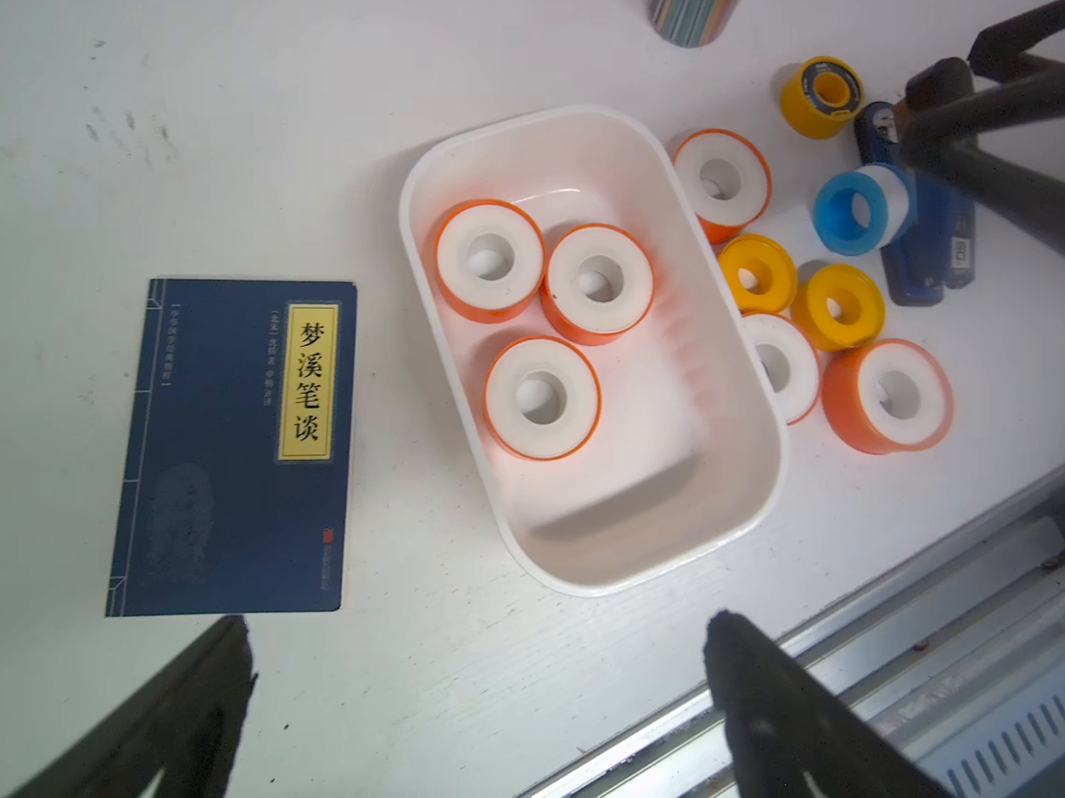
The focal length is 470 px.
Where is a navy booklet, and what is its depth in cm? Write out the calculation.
Position in the image: (232, 508)
Edges: (128, 443), (348, 456)
Apparent size = sqrt((348 - 128)^2 + (456 - 443)^2) = 220 px
True size ≈ 12.7 cm
Distance = focal length * true size / apparent size = 470 * 12.7 / 220 = 27.1 cm
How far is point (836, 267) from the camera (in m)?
0.33
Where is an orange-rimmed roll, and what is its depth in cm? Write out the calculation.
Position in the image: (886, 382)
Edges: (827, 419), (948, 381)
Apparent size = sqrt((948 - 827)^2 + (419 - 381)^2) = 127 px
True size ≈ 8.0 cm
Distance = focal length * true size / apparent size = 470 * 8.0 / 127 = 29.6 cm
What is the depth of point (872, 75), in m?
0.39
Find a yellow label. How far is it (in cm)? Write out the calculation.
Position in the image: (312, 321)
Edges: (304, 459), (312, 304)
Apparent size = sqrt((312 - 304)^2 + (459 - 304)^2) = 155 px
True size ≈ 9.1 cm
Distance = focal length * true size / apparent size = 470 * 9.1 / 155 = 27.6 cm
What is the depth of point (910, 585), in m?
0.31
